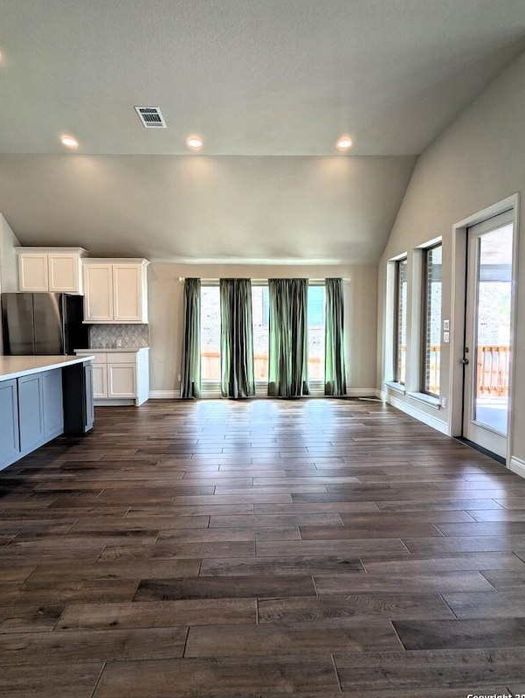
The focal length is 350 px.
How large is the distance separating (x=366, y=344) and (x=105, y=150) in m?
5.22

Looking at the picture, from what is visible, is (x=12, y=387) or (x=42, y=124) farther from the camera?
(x=42, y=124)

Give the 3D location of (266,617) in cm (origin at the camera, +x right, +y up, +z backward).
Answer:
(2, -120, -162)

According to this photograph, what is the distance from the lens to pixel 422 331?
5.08 meters

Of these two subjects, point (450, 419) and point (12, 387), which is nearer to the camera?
point (12, 387)

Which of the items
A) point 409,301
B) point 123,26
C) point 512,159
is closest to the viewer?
point 123,26

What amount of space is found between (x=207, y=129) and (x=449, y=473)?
4.35 m

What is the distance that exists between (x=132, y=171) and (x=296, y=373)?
4.19m

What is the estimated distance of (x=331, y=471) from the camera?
3226mm

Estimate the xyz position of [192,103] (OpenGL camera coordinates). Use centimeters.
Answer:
(-70, 246, -351)

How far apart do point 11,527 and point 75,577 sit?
823 millimetres

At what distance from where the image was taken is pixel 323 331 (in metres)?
6.78

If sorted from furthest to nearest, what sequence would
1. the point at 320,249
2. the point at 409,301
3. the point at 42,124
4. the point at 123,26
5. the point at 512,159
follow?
the point at 320,249 > the point at 409,301 > the point at 42,124 > the point at 512,159 > the point at 123,26

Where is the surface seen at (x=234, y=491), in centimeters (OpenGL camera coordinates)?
(-22, -113, -285)

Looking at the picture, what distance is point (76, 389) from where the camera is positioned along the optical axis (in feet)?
13.7

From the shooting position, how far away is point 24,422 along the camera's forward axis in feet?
10.6

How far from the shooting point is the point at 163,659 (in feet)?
4.63

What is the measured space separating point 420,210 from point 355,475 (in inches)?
145

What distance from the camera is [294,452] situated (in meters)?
3.72

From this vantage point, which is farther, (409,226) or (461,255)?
(409,226)

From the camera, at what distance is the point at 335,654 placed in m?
1.43

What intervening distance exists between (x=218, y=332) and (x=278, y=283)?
1.45m

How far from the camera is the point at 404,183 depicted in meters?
5.08
